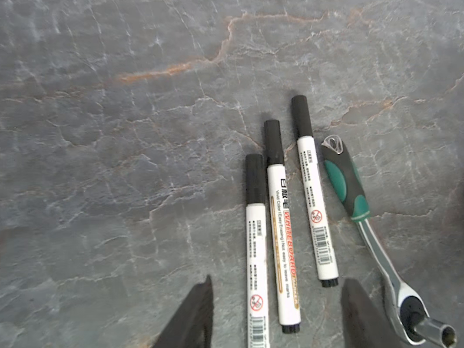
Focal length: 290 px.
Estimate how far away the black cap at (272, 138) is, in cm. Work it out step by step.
Actual span ≈ 3.3 cm
Edges: (270, 119), (276, 163)
Apparent span = √((276 − 270)² + (163 − 119)²) = 44 px
Distance from the camera = focal length × actual span / apparent span = 290 × 3.3 / 44 = 21.8 cm
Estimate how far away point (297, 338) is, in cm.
19.9
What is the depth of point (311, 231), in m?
0.219
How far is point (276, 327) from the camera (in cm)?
19.7
